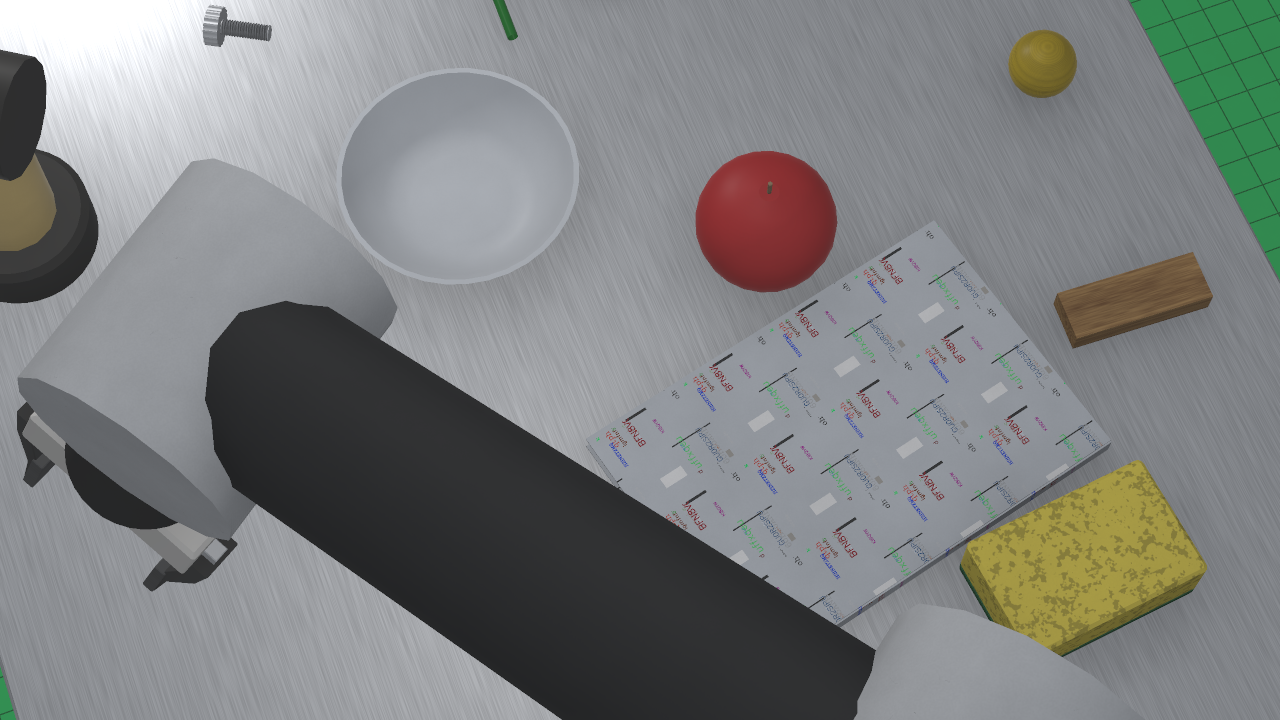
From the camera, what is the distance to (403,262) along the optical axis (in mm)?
1428

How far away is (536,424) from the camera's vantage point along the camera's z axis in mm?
1412

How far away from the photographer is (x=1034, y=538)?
134.6 centimetres

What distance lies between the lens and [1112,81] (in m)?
1.499

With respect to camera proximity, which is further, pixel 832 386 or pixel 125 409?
pixel 832 386

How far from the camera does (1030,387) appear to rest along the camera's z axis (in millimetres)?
1408

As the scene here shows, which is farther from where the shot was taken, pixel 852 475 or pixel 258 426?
pixel 852 475

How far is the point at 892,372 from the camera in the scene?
4.632 feet

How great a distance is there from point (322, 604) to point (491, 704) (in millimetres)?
108

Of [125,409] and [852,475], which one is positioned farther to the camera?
[852,475]

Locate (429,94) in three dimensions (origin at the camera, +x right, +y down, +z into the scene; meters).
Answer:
(-0.122, -0.154, 1.466)

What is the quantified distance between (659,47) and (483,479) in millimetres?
639

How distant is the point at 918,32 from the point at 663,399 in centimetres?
28.7

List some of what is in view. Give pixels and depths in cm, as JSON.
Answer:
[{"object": "book", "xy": [858, 432], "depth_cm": 139.8}, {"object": "ball", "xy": [1042, 63], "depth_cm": 146.1}]

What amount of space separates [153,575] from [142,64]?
38.7cm

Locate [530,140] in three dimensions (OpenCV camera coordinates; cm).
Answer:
(-6.3, -12.7, 146.6)

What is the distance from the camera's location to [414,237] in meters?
1.453

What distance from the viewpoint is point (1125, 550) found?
1.344 m
